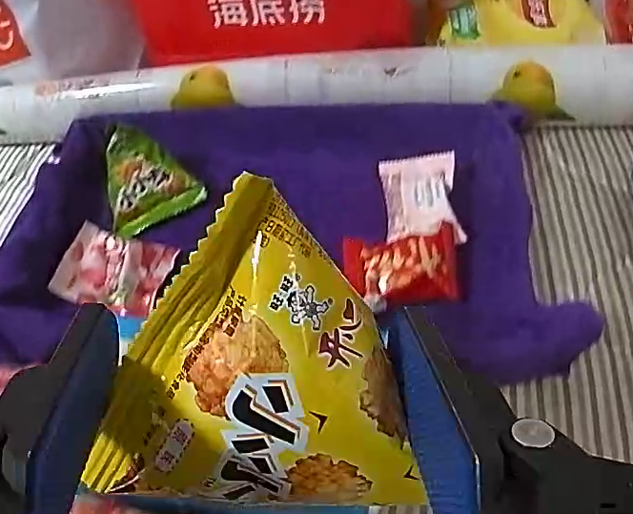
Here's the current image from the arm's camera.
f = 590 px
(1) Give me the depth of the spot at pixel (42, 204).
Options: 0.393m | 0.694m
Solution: 0.393m
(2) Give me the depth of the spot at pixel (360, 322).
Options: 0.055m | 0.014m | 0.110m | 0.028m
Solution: 0.110m
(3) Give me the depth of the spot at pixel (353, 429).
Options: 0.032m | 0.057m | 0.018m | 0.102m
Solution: 0.102m
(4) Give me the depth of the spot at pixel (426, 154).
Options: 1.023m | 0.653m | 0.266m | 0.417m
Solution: 0.417m
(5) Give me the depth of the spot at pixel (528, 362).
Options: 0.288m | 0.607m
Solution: 0.288m
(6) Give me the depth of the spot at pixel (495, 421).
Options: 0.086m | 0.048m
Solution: 0.086m
